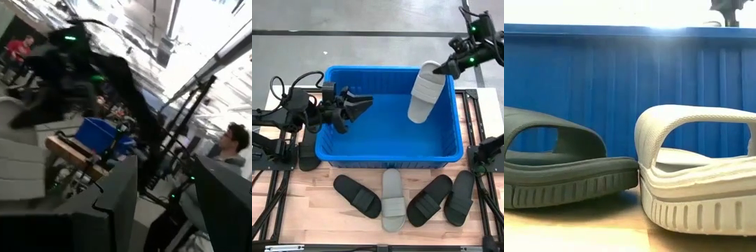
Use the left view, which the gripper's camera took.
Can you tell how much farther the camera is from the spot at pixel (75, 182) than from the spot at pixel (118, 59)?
2.32m behind.
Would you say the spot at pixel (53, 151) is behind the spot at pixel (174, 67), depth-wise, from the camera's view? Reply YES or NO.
NO
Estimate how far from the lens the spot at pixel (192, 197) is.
I'd say 1.71m.
